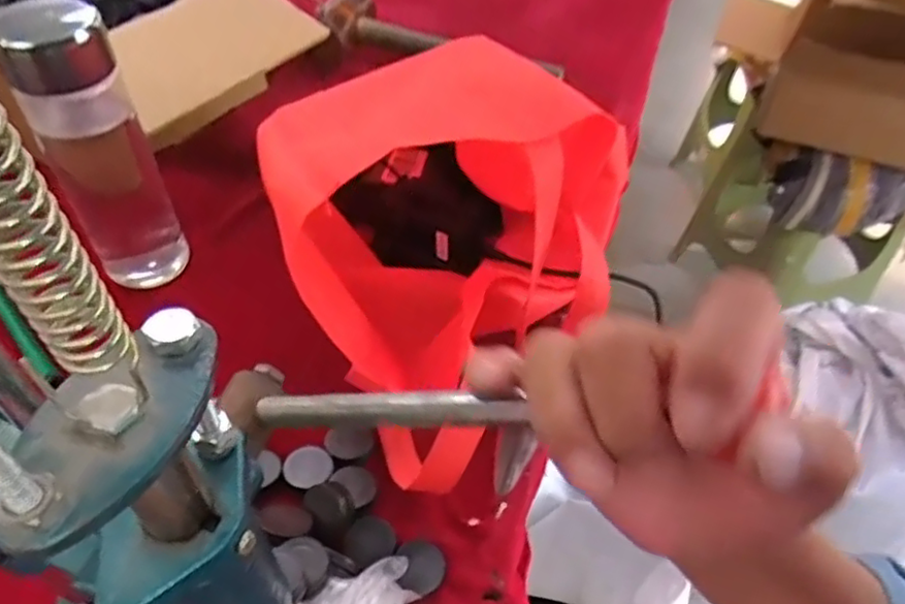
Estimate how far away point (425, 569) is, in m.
0.404
